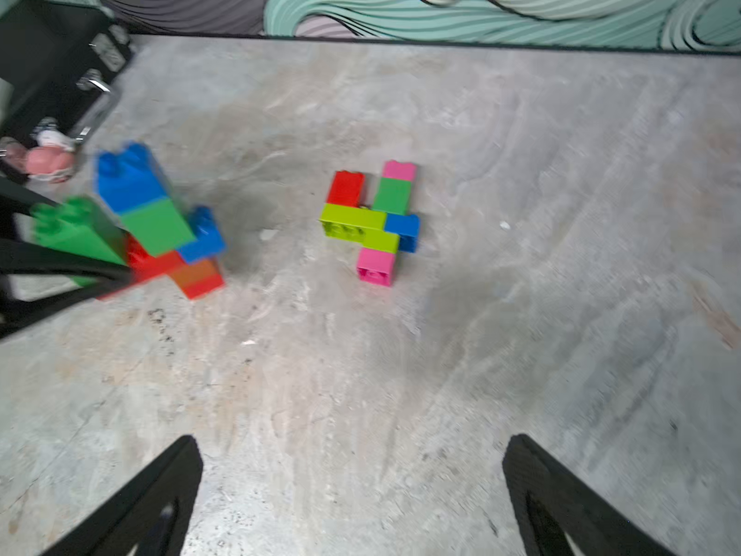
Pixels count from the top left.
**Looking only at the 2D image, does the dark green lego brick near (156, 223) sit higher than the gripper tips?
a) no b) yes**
b

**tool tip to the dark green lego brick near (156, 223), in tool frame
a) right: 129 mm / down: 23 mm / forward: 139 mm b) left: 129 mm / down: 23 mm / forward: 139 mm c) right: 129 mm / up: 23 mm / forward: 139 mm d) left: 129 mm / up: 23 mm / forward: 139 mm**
d

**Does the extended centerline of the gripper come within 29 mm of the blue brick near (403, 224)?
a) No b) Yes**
a

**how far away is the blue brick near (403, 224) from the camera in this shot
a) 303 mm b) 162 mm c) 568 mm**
a

